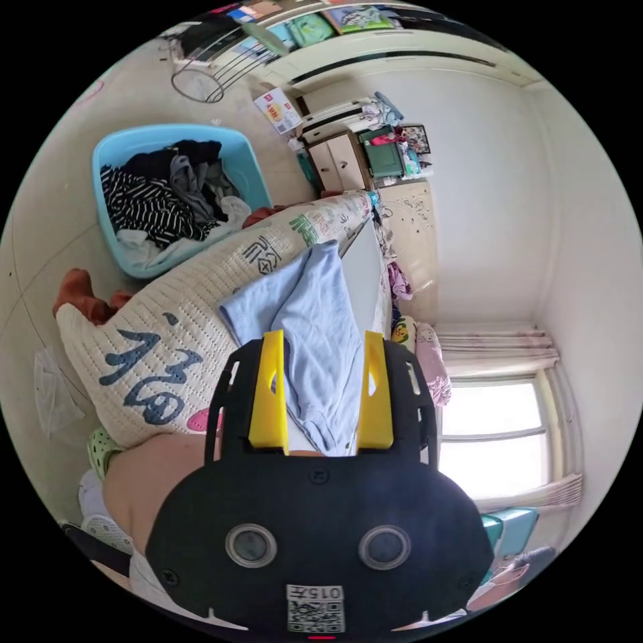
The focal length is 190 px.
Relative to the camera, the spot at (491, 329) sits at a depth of 2061 millimeters.
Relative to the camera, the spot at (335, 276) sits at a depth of 454 millimeters.
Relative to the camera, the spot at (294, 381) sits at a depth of 300 millimeters.
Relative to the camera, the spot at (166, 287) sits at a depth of 173 millimeters.
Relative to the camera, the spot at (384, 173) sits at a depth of 1364 millimeters.
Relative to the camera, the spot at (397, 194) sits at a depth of 1598 millimeters.
